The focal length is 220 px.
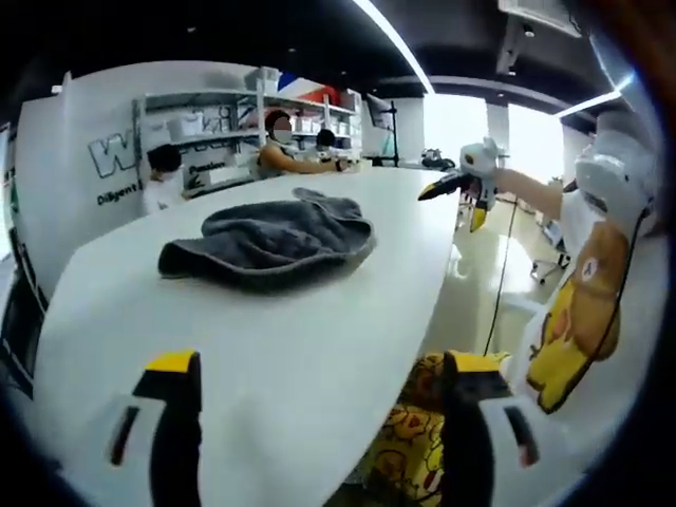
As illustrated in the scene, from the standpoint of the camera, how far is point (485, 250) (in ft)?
7.275

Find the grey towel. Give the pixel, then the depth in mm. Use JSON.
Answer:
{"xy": [269, 245], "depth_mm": 295}

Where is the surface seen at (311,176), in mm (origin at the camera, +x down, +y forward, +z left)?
(-495, 1364, 132)

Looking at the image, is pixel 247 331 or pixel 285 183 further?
pixel 285 183

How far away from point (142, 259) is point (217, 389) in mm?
405

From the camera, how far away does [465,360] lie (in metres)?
0.086

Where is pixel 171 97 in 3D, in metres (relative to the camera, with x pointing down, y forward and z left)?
(-1.816, 1.566, 1.856)

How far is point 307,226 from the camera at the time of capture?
1.260ft

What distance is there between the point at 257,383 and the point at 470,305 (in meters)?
1.723

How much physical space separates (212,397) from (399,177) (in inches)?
51.42

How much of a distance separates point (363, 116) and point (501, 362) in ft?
20.480

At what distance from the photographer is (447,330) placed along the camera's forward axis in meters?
1.243

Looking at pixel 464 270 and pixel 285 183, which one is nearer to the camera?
pixel 285 183

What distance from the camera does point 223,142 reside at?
9.585 feet

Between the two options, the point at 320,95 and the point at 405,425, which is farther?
the point at 320,95

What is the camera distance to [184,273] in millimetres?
298

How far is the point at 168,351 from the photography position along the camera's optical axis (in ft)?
0.525

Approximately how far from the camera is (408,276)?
0.899 ft
